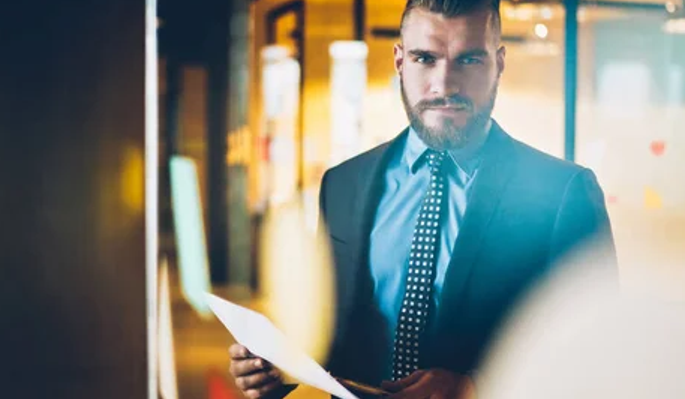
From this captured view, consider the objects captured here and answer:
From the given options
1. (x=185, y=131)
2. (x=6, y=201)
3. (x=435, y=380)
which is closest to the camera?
(x=435, y=380)

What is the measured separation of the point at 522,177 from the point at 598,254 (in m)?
0.19

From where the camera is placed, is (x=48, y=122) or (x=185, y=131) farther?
(x=185, y=131)

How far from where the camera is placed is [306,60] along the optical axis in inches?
155

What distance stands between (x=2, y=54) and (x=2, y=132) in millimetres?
317

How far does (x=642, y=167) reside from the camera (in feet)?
11.6

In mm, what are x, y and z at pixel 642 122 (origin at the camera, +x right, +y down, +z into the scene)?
(1374, -354, 3689)

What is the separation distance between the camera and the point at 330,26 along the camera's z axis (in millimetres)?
3778

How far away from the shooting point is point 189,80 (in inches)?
205

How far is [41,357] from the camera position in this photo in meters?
3.28

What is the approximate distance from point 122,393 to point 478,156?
240 cm

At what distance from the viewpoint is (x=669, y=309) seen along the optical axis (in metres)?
2.93

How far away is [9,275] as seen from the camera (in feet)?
10.7

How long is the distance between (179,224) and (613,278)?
4048mm

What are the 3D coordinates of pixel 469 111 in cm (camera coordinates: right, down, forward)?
(24, -17, 152)

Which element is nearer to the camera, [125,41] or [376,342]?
[376,342]

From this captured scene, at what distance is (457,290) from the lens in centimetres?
146

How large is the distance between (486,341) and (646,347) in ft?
5.04

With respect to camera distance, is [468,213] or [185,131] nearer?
[468,213]

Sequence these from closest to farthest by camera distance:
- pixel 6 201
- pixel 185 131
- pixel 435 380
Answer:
pixel 435 380 → pixel 6 201 → pixel 185 131

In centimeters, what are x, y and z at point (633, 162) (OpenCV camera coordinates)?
(127, -16, 351)

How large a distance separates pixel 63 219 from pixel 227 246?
6.16ft

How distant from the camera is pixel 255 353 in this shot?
1383mm
